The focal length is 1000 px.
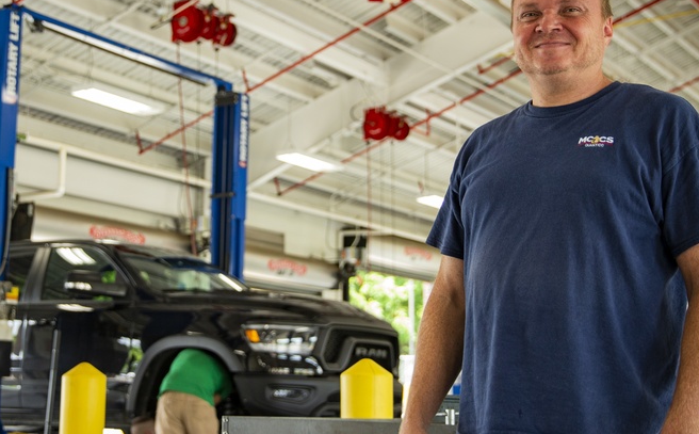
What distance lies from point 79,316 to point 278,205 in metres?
12.0

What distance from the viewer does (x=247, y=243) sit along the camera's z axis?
1584 cm

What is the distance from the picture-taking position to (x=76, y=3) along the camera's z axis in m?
11.5

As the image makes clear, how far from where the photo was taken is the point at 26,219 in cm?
814

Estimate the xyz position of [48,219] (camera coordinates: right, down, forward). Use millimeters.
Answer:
(-3866, 28, 12786)

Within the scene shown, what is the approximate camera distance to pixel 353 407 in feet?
12.0

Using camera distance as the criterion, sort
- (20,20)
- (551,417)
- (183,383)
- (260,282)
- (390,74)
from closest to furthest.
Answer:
(551,417)
(183,383)
(20,20)
(390,74)
(260,282)

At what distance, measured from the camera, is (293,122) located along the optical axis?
15456 mm

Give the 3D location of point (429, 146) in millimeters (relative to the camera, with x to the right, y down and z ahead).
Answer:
(1469, -1287, 18349)

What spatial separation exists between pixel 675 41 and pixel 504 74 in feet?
9.75

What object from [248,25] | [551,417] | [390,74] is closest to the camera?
[551,417]

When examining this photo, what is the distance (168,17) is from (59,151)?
3.69 meters

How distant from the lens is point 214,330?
6.26 m

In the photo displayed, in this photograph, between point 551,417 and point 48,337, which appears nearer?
point 551,417

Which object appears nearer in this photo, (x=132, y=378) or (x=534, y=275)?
(x=534, y=275)

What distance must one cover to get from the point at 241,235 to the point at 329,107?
588cm

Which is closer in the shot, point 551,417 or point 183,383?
point 551,417

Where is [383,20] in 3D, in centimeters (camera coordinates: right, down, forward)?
(45, -263, 1343)

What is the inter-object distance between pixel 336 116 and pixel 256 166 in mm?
1859

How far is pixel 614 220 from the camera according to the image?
176 centimetres

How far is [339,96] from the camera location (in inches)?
583

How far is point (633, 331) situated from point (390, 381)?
2.13 metres

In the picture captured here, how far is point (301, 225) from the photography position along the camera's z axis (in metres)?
19.3
